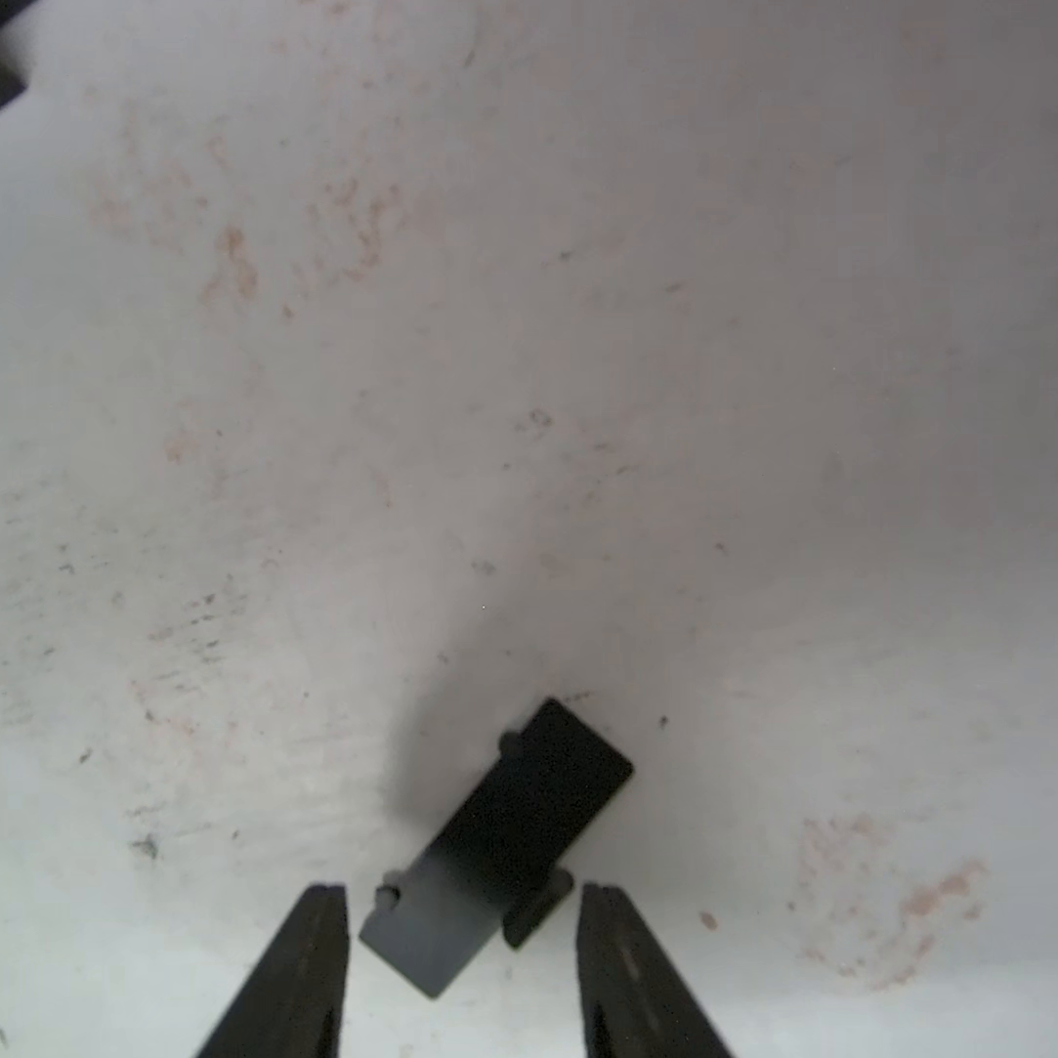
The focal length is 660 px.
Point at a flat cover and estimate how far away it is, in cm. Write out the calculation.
Position in the image: (523, 807)
Edges: (402, 976), (599, 735)
Span in pixels = √((599 - 402)² + (976 - 735)²) = 311 px
Physical span ≈ 5.5 cm
Distance = focal length · physical span / span in pixels = 660 · 5.5 / 311 = 11.7 cm
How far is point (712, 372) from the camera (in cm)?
9.4
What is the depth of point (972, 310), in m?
0.088
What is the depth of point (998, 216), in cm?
8.6
